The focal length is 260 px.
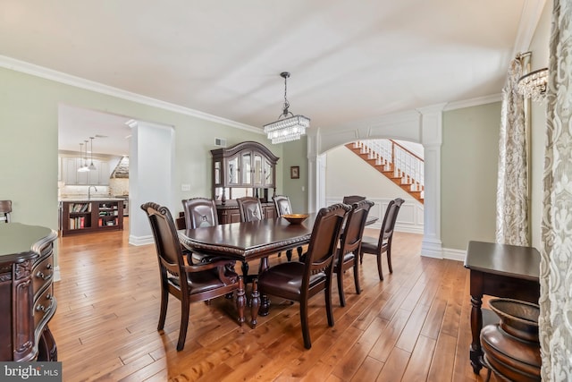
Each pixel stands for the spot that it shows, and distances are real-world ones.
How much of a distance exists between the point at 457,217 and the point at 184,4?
462 cm

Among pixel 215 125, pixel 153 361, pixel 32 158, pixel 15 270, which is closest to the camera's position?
pixel 15 270

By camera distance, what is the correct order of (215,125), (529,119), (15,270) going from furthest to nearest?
(215,125) > (529,119) > (15,270)

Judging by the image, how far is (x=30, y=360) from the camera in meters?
0.95

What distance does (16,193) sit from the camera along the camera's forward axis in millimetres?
2887

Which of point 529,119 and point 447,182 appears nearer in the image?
point 529,119

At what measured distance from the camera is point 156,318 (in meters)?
2.22

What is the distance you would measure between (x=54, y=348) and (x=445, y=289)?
3417 mm

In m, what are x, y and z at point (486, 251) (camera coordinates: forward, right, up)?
(1.75, 1.37, -0.42)

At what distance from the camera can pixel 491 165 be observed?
153 inches

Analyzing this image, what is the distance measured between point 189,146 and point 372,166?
507 cm

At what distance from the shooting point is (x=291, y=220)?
2.92 metres

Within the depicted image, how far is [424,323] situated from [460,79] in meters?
2.97

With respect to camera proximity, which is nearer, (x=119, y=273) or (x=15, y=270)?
(x=15, y=270)

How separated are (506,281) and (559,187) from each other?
902mm

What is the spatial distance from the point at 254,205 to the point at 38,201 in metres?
2.57

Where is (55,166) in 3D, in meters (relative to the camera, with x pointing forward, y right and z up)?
(3.17, -2.86, 0.30)

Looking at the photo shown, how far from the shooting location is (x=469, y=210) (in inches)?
160

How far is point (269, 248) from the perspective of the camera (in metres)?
1.97

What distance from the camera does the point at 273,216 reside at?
540 centimetres

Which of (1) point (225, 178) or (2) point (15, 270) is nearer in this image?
(2) point (15, 270)

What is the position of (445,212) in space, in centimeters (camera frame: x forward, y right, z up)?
(429, 268, -36)

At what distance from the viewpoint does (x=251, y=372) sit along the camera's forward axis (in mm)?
1561
